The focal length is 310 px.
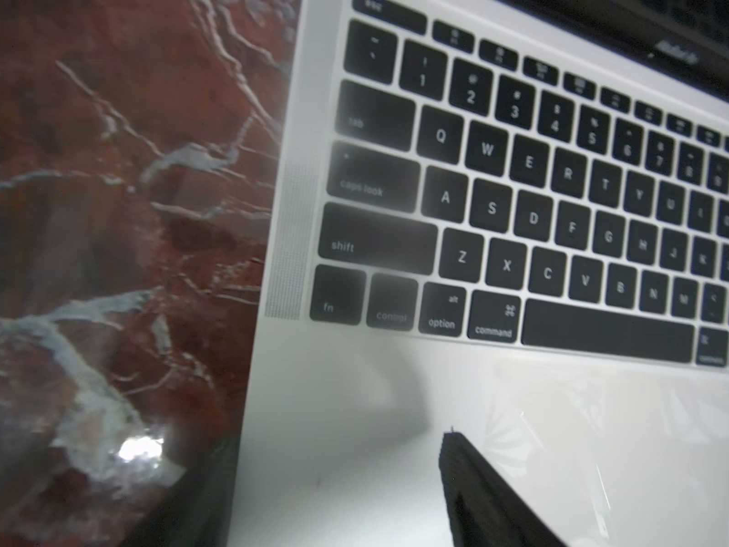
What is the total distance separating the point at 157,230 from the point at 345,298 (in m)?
0.06

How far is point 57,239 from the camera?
8.0 cm

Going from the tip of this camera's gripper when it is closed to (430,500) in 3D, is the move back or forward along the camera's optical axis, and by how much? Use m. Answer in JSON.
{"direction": "forward", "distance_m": 0.017}

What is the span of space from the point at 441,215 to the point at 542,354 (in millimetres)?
65

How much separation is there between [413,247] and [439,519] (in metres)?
0.09

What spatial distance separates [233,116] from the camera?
94mm

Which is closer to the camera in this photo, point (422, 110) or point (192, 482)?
point (192, 482)

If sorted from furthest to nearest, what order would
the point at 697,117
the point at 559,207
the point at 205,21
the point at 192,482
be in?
the point at 697,117 > the point at 559,207 > the point at 205,21 > the point at 192,482

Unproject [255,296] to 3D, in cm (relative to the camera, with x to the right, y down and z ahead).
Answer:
(-3.6, 0.7, 9.7)

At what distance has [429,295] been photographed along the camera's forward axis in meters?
0.11

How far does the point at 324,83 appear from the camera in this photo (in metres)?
0.10

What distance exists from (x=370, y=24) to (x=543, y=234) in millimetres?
94

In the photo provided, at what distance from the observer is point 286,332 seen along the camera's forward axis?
0.10 meters

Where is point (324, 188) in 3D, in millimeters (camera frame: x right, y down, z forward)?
(-13, -26, 100)

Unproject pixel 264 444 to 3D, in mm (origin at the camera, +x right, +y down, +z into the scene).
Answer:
(-32, 52, 97)

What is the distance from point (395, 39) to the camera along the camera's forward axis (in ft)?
0.34

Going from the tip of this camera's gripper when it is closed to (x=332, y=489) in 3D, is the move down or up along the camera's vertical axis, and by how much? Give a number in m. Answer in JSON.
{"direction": "down", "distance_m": 0.018}

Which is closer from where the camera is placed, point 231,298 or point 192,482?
point 192,482

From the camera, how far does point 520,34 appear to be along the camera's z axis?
4.63 inches

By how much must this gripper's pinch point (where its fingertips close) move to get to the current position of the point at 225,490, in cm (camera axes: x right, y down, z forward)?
(-3.0, 0.5, -1.6)

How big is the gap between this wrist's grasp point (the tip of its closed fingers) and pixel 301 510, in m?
0.03

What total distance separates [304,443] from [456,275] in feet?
0.24

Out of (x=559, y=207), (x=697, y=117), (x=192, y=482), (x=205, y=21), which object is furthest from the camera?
(x=697, y=117)

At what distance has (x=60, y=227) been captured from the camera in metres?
0.08

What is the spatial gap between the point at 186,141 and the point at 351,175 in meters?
0.05

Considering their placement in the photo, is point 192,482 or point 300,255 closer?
point 192,482

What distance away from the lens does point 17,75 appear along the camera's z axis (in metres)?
0.08
